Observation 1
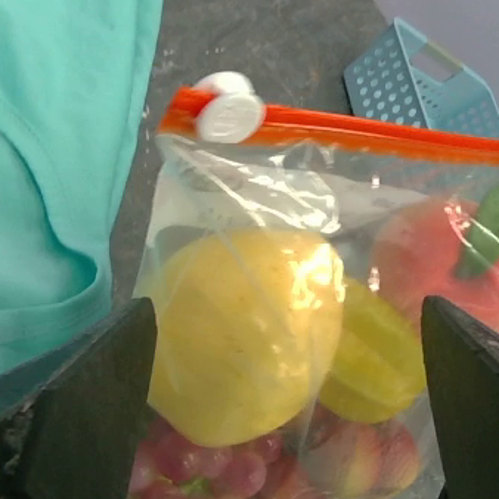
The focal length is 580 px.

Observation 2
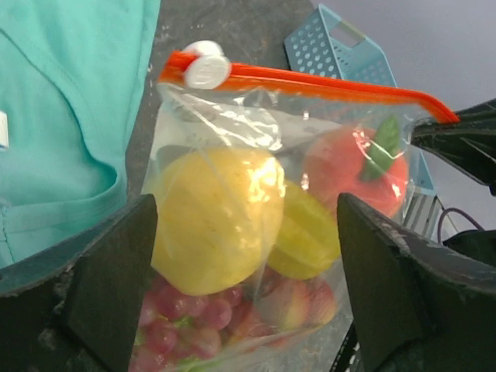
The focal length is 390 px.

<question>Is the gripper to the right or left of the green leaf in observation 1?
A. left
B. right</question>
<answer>A.</answer>
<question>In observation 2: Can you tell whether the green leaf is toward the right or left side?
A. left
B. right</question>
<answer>B.</answer>
